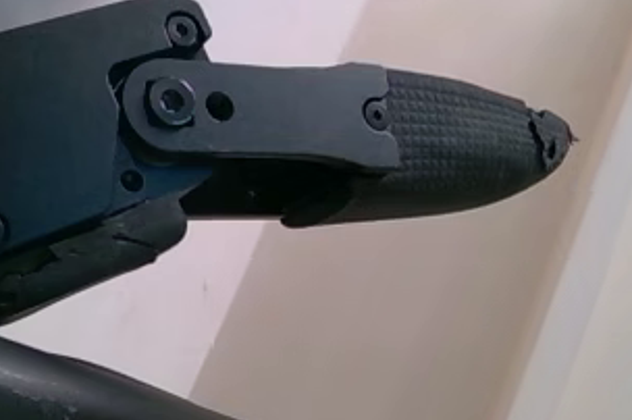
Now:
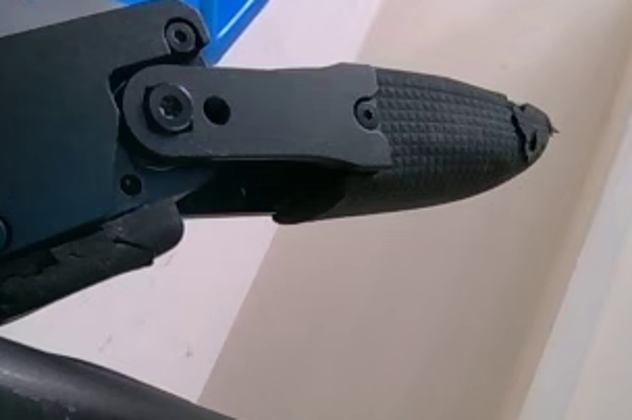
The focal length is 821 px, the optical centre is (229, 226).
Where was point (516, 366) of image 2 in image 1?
[527, 308]
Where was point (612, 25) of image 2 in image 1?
out of view
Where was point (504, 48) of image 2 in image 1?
out of view
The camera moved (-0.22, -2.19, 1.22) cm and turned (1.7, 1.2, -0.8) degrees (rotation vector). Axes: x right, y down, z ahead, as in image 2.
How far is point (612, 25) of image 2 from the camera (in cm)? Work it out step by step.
Match in image 1: out of view, so can't triangulate
Estimated depth: about 69.7 cm
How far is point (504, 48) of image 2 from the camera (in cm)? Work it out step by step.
Match in image 1: out of view, so can't triangulate
Estimated depth: about 69.4 cm
